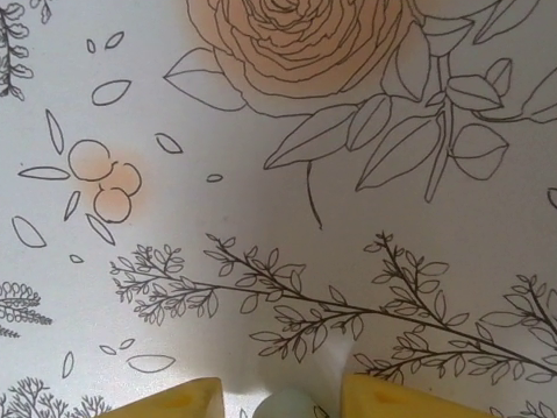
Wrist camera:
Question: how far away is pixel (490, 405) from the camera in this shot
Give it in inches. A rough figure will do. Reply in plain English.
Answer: Pixel (490, 405) lies at roughly 3in from the camera.

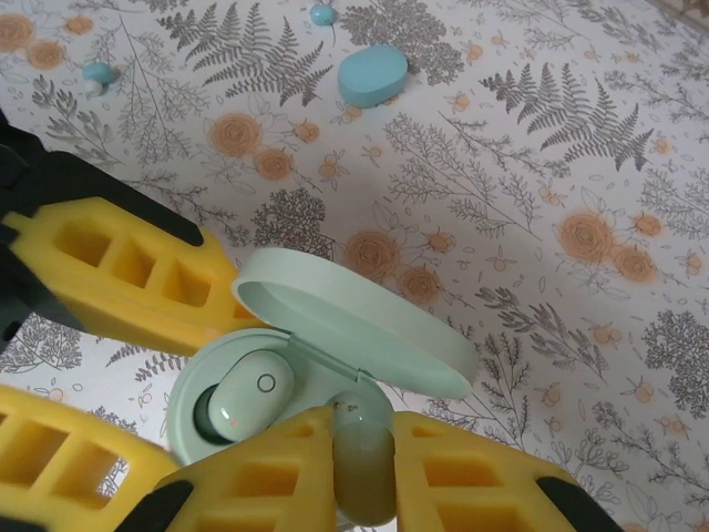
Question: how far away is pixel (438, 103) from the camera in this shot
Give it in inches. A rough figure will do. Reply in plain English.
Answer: Pixel (438, 103) lies at roughly 15in from the camera.

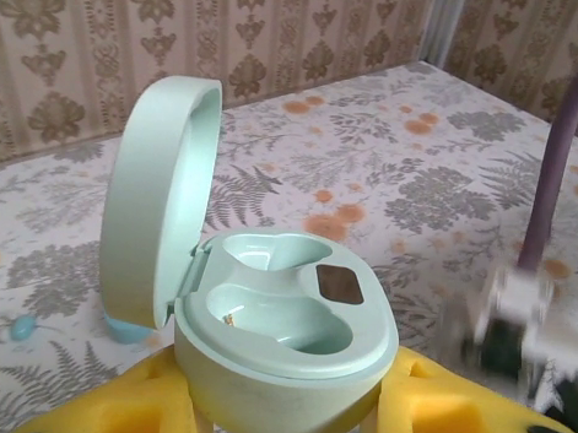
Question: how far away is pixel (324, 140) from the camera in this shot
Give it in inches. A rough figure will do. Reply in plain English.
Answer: Pixel (324, 140) lies at roughly 26in from the camera.

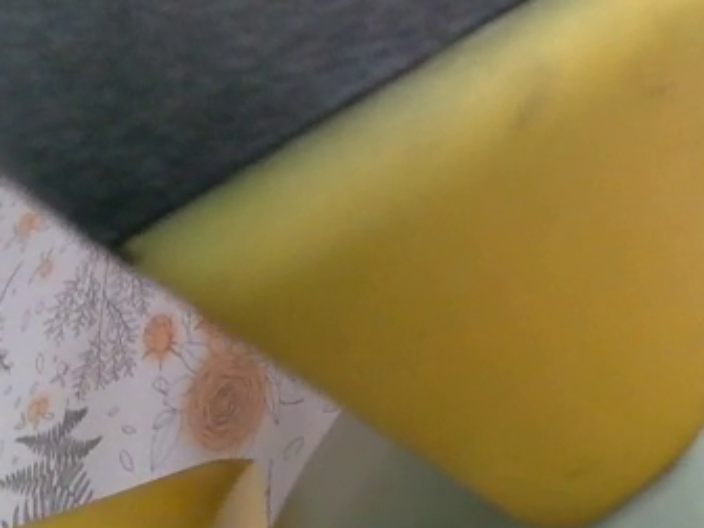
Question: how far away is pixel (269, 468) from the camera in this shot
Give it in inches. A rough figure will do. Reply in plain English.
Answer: Pixel (269, 468) lies at roughly 13in from the camera.

